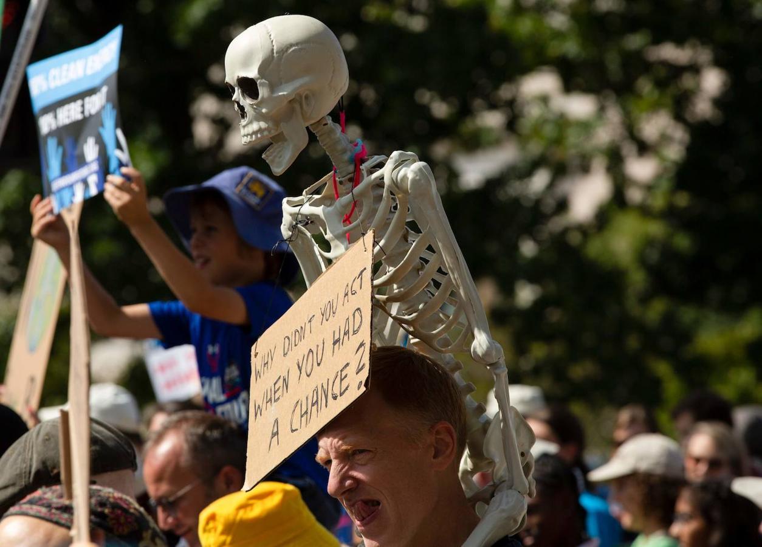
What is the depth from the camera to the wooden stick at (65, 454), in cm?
590.2
